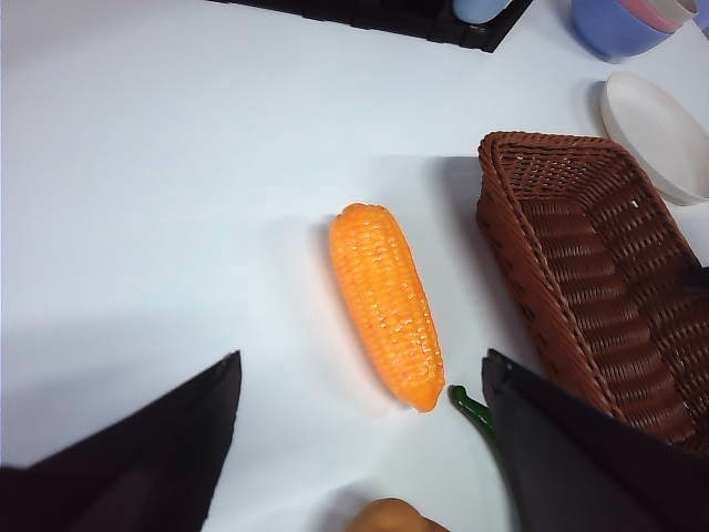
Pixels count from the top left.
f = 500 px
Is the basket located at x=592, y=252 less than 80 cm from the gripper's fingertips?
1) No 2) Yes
2
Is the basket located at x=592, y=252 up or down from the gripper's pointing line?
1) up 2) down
2
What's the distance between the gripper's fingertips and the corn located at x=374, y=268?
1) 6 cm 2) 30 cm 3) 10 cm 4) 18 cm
4
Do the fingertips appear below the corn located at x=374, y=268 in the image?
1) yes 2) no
1
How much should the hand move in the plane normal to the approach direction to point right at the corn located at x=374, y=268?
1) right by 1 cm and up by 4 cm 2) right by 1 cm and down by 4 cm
2
